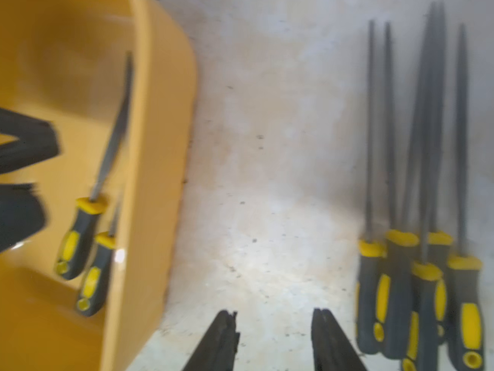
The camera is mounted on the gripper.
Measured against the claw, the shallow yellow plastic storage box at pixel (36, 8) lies left.
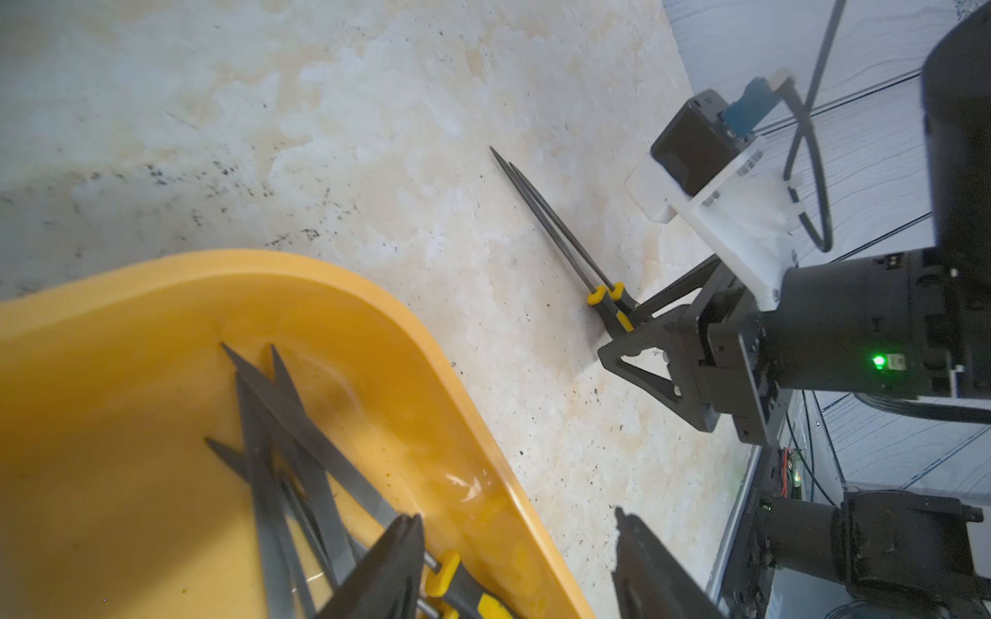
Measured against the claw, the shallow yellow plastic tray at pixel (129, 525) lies left.
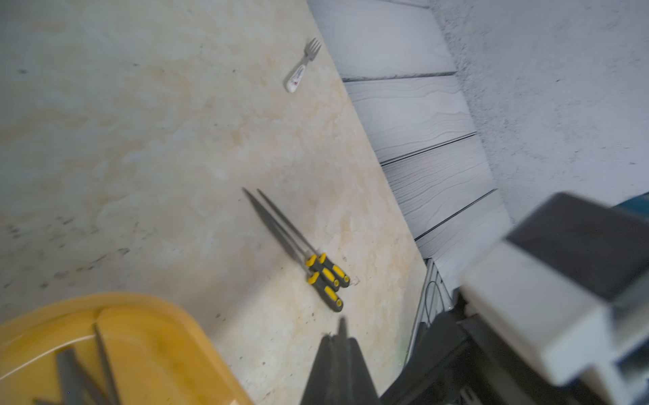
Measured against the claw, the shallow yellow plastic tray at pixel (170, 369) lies left.
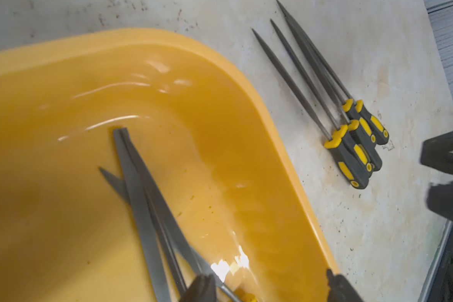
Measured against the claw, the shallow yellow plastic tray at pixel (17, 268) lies left.
